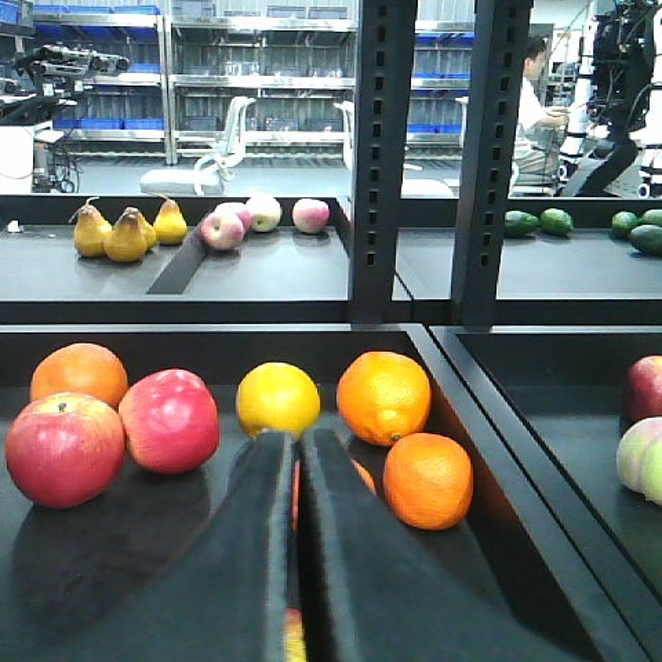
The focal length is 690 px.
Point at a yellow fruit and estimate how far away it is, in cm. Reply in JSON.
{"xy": [277, 396], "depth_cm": 65.6}
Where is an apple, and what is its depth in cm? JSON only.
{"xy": [66, 444], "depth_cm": 56.6}
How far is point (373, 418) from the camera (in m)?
0.659
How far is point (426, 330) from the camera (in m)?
0.834
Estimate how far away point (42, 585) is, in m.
0.510
